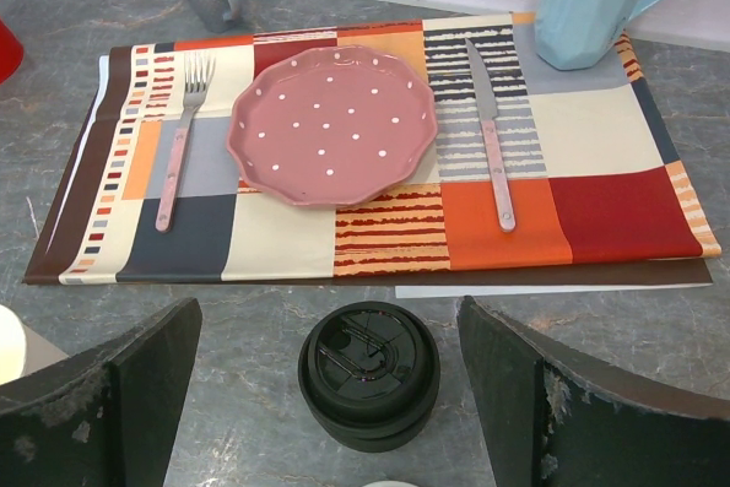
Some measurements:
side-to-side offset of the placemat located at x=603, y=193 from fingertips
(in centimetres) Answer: 22.5 centimetres to the right.
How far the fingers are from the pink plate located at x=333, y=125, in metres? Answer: The pink plate located at x=333, y=125 is 0.336 metres away.
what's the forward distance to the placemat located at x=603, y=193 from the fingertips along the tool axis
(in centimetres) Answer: Looks like 20.5 centimetres.
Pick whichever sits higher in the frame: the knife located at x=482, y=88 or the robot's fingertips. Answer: The knife located at x=482, y=88 is higher in the frame.
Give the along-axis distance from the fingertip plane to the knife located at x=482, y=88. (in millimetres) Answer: Close to 334 millimetres.
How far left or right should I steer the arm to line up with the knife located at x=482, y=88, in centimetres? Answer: Best guess: 14.8 centimetres to the right.
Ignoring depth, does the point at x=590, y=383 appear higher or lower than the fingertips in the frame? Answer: The point at x=590, y=383 is lower in the frame.
